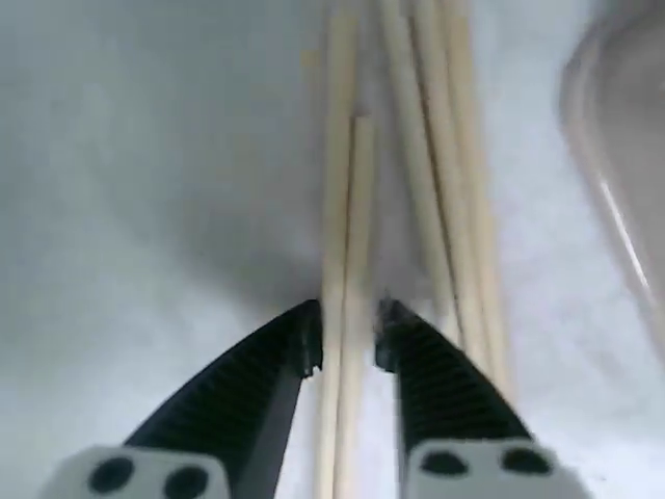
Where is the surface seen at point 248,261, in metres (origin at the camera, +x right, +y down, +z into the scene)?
(-0.028, 0.003, 0.140)

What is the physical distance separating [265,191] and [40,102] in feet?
0.20

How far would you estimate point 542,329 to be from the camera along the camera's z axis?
143 millimetres

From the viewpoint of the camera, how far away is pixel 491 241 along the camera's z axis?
0.423 ft

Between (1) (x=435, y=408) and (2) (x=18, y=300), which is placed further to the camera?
(2) (x=18, y=300)

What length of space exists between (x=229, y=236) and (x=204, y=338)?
34mm

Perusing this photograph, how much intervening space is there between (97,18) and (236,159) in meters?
0.05

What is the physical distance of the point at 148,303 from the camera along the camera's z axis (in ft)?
0.47

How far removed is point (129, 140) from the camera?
0.13 meters

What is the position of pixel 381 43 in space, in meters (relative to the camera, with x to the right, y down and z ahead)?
(0.010, -0.051, 0.117)

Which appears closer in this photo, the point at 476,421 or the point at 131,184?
the point at 476,421

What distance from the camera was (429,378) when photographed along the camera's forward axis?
0.10 m

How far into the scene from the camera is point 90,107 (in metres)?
0.12

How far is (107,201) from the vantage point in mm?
131

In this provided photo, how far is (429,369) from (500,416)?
0.062 feet

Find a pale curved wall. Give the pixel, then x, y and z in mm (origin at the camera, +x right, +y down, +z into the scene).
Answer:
(624,157), at (75, -24, 125)

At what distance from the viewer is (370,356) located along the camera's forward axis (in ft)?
0.46
